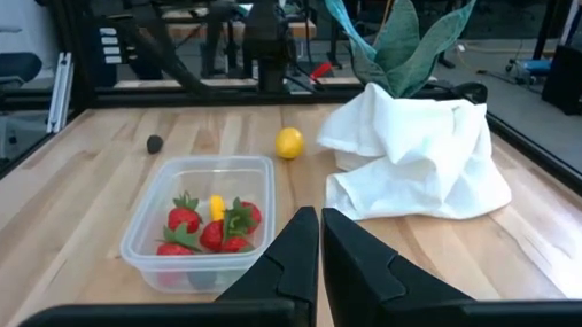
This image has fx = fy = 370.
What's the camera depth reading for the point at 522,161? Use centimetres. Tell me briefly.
Estimated at 51.0 cm.
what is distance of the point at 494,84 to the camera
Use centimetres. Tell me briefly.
348.6 cm from the camera.
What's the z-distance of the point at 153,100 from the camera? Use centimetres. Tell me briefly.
About 70.8 cm.
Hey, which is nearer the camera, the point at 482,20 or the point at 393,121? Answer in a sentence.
The point at 393,121 sits closer.
